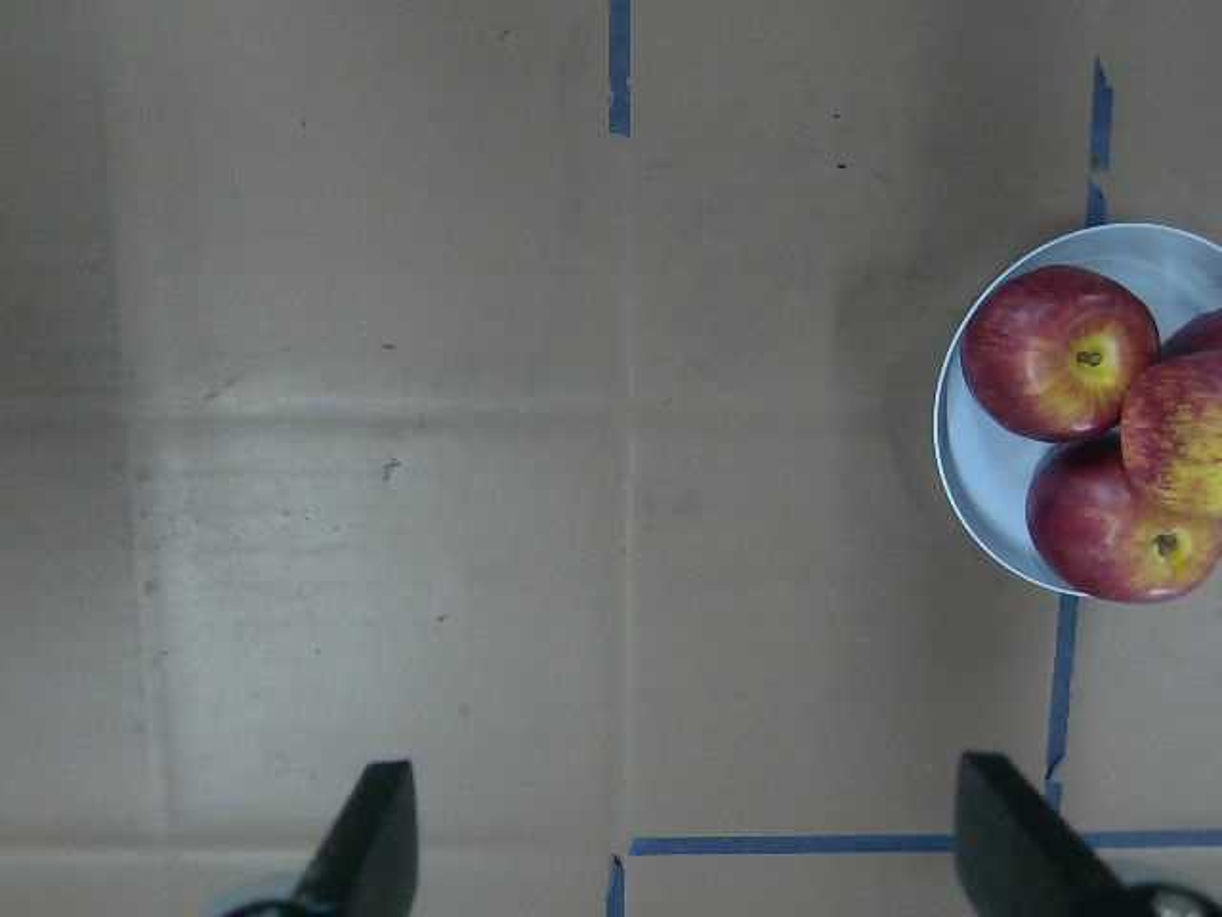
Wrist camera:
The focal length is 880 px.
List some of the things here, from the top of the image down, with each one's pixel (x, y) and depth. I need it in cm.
- red apple: [1054, 354]; 37.1 cm
- red apple: [1171, 428]; 35.5 cm
- white bowl: [986, 469]; 43.9 cm
- red apple: [1087, 520]; 39.4 cm

